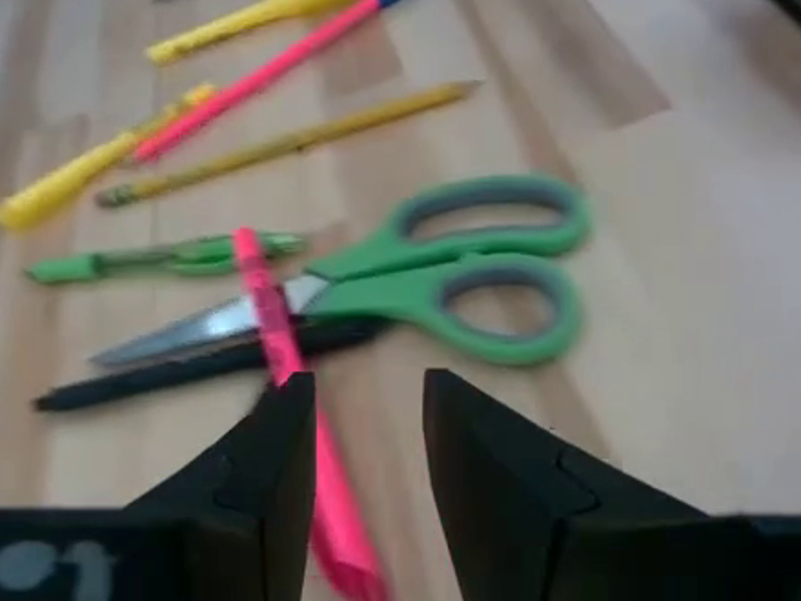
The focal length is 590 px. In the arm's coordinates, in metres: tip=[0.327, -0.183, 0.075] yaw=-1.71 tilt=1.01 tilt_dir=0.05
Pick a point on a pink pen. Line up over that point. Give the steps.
Pink pen: at (337, 510)
Going straight down, the gripper lands at: (433, 518)
Offset right in the image ≈ -0.026 m
Offset up in the image ≈ 0.002 m
Image right, in the arm's axes = (cos(yaw), sin(yaw)) = (cos(-1.71), sin(-1.71)) = (-0.139, -0.990)
Image up, in the arm's axes = (-sin(yaw), cos(yaw)) = (0.990, -0.139)
Move = offset right · image right + offset up · image up = -0.026 · (-0.139, -0.990) + 0.002 · (0.990, -0.139) = (0.006, 0.025) m
Goal = tip + move = (0.327, -0.183) + (0.006, 0.025) = (0.333, -0.158) m
Length of the move = √(0.006² + 0.025²) = 0.026 m
Already lined up (within 0.02 m)? 0.026 ≥ 0.02, so no
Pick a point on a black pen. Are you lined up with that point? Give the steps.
Black pen: at (190, 368)
Going straight down, the gripper lands at: (433, 518)
Offset right in the image ≈ -0.082 m
Offset up in the image ≈ 0.058 m
Image right, in the arm's axes = (cos(yaw), sin(yaw)) = (cos(-1.71), sin(-1.71)) = (-0.139, -0.990)
Image up, in the arm's axes = (-sin(yaw), cos(yaw)) = (0.990, -0.139)
Move = offset right · image right + offset up · image up = -0.082 · (-0.139, -0.990) + 0.058 · (0.990, -0.139) = (0.069, 0.073) m
Goal = tip + move = (0.327, -0.183) + (0.069, 0.073) = (0.396, -0.110) m
Length of the move = √(0.069² + 0.073²) = 0.100 m
Lined up (within 0.02 m)? 0.100 ≥ 0.02, so no
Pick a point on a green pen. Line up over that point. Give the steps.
Green pen: at (153, 261)
Going straight down, the gripper lands at: (433, 518)
Offset right in the image ≈ -0.108 m
Offset up in the image ≈ 0.115 m
Image right, in the arm's axes = (cos(yaw), sin(yaw)) = (cos(-1.71), sin(-1.71)) = (-0.139, -0.990)
Image up, in the arm's axes = (-sin(yaw), cos(yaw)) = (0.990, -0.139)
Move = offset right · image right + offset up · image up = -0.108 · (-0.139, -0.990) + 0.115 · (0.990, -0.139) = (0.129, 0.091) m
Goal = tip + move = (0.327, -0.183) + (0.129, 0.091) = (0.456, -0.092) m
Length of the move = √(0.129² + 0.091²) = 0.158 m
Already lined up (within 0.02 m)? 0.158 ≥ 0.02, so no
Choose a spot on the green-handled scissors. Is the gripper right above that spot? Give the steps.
Green-handled scissors: at (465, 283)
Going straight down, the gripper lands at: (433, 518)
Offset right in the image ≈ 0.021 m
Offset up in the image ≈ 0.075 m
Image right, in the arm's axes = (cos(yaw), sin(yaw)) = (cos(-1.71), sin(-1.71)) = (-0.139, -0.990)
Image up, in the arm's axes = (-sin(yaw), cos(yaw)) = (0.990, -0.139)
Move = offset right · image right + offset up · image up = 0.021 · (-0.139, -0.990) + 0.075 · (0.990, -0.139) = (0.071, -0.031) m
Goal = tip + move = (0.327, -0.183) + (0.071, -0.031) = (0.398, -0.214) m
Length of the move = √(0.071² + (-0.031)²) = 0.077 m
Lined up (within 0.02 m)? 0.077 ≥ 0.02, so no
